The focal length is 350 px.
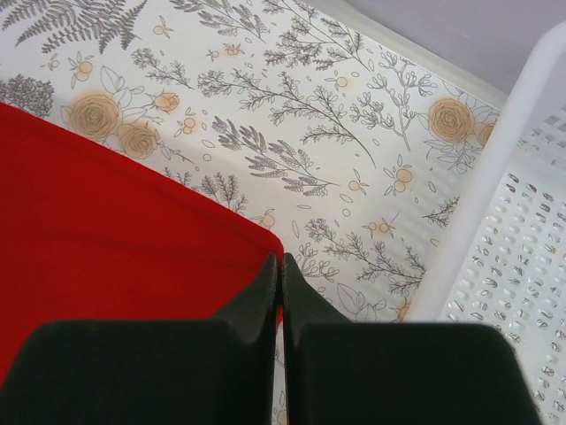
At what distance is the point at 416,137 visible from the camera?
0.937ft

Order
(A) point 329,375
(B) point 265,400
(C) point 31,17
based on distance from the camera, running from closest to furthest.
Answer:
(A) point 329,375
(B) point 265,400
(C) point 31,17

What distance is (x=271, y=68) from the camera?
0.288m

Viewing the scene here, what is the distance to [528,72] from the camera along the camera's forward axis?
186 mm

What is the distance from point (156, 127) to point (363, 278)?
0.654 ft

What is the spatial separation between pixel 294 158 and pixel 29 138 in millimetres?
201

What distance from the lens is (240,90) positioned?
0.284m

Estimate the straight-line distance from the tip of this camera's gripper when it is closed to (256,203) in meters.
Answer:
0.124

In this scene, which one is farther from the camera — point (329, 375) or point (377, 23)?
point (377, 23)

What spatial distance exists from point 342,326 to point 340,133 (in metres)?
0.264

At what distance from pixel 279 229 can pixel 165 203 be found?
8.7 centimetres

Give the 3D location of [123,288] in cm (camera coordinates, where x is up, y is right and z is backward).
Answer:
(-5.1, -11.5, -24.8)

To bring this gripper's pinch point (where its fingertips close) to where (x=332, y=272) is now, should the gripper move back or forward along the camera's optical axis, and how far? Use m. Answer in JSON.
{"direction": "forward", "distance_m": 0.114}

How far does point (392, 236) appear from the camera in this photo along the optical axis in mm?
270

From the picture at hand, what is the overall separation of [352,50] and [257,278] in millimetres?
254

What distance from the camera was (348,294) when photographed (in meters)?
0.261

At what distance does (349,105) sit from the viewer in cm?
28.7

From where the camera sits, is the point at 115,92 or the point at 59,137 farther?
the point at 115,92

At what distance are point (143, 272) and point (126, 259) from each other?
1.6 cm

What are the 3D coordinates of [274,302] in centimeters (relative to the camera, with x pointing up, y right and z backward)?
(-2.3, -0.2, -9.2)

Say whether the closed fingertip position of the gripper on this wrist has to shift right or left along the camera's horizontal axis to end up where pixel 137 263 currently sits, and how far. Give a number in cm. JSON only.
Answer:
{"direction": "left", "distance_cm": 10.4}

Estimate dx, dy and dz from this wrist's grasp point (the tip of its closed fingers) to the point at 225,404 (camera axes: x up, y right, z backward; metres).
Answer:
(-0.002, -0.005, 0.110)

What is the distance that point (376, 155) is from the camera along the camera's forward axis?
281mm

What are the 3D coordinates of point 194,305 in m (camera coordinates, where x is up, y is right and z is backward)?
(-0.063, -0.063, -0.247)

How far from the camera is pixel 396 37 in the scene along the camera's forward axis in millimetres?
305

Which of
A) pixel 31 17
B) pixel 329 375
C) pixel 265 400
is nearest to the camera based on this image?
pixel 329 375

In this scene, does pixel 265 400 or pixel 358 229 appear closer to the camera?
pixel 265 400
